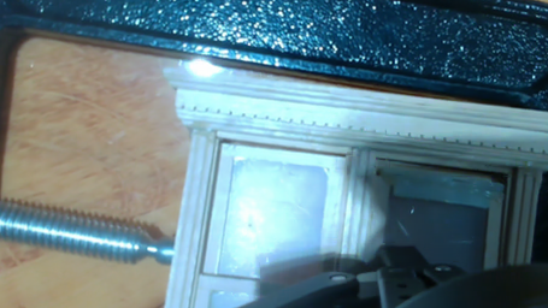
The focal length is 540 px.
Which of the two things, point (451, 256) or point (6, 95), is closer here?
point (451, 256)

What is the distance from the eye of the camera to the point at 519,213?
0.205 meters

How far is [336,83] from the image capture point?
220mm

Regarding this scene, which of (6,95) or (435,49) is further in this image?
(6,95)

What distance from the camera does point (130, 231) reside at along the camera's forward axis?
22.6 centimetres

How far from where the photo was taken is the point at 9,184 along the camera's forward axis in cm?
24.2

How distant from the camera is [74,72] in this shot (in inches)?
9.32

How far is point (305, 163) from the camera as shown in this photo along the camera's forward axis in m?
0.220

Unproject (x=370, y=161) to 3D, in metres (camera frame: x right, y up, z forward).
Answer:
(0.038, -0.003, 0.211)

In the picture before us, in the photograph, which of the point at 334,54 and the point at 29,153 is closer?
the point at 334,54

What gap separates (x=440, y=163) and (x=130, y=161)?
0.130m

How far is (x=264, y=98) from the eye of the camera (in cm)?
20.8

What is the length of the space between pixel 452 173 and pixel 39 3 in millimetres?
178

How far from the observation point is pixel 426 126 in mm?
203

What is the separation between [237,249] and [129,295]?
0.192ft

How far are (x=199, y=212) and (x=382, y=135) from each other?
7.7 cm

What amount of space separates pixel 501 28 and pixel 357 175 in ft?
0.272

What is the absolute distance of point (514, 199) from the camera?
0.675 ft

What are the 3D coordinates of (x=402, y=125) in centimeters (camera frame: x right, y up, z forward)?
(4.9, 1.1, 20.4)

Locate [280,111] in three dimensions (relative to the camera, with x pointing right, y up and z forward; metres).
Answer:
(0.002, 0.016, 0.207)

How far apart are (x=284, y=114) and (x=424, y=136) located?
2.12 inches
